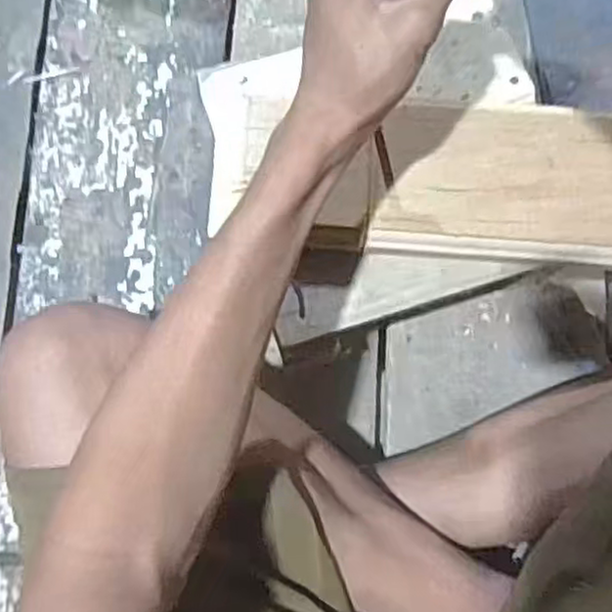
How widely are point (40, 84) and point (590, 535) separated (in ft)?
1.95

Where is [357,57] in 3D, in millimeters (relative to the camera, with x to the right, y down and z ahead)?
(23, -118, 337)

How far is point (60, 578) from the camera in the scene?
280mm

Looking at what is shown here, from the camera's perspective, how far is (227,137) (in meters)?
0.49

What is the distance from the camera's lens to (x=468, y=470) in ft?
1.72

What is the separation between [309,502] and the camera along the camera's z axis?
0.45 metres

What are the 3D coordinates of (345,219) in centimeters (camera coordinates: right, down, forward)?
(2.5, -5.7, 47.0)

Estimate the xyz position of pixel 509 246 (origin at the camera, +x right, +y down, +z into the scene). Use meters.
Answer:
(0.134, -0.039, 0.479)

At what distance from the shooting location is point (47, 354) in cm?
42.3

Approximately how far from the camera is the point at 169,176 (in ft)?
2.10

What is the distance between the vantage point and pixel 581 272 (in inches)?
24.59

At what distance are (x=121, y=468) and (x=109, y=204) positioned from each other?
1.263ft

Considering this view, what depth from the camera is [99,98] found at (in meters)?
0.66

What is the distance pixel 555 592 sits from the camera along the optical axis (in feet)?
1.54

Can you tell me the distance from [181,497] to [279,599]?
15.2 centimetres

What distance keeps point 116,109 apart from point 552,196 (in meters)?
0.40
